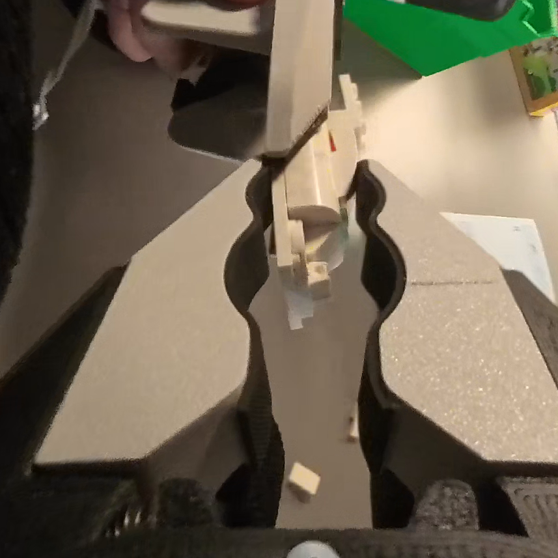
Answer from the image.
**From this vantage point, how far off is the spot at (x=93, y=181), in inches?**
~8.8 inches

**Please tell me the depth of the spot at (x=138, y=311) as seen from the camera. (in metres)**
~0.089 metres

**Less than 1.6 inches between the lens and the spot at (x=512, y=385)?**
nope

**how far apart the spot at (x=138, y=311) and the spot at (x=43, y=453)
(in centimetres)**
~2.5 centimetres

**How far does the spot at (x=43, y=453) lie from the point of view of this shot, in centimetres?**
~7.1 centimetres

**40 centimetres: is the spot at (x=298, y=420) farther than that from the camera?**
nope

